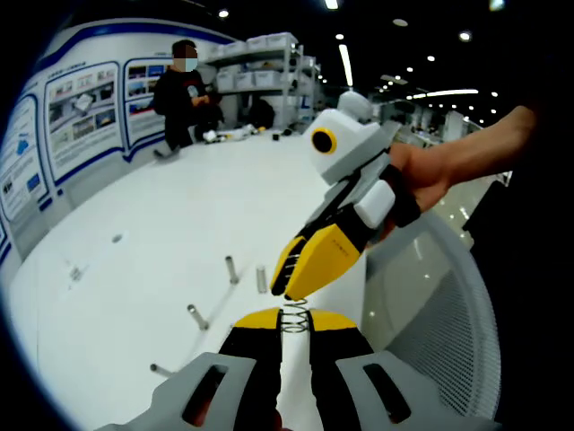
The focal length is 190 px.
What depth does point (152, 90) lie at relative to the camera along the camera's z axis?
1438 mm

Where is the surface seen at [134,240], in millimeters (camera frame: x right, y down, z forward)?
(-396, 52, 362)

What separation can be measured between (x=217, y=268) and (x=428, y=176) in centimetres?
35.6

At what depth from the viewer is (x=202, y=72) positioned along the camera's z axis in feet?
6.632

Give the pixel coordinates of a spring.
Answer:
(293,316)

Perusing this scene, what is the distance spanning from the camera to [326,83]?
16.417 feet

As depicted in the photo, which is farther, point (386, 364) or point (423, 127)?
point (423, 127)

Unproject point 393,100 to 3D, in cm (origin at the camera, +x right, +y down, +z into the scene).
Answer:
(341.6, -395.8, 471.1)

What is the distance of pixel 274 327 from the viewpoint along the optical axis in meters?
0.081

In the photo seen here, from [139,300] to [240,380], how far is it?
335mm

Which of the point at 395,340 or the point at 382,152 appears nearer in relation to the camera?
the point at 382,152

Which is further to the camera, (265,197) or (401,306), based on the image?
(265,197)

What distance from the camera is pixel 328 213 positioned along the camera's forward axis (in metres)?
0.162

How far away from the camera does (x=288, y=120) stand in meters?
2.162

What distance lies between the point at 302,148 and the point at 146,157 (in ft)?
6.531

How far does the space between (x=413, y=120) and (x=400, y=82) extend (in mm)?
1386

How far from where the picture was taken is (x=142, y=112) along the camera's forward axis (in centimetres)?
145.2

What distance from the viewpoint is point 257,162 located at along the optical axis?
841 mm
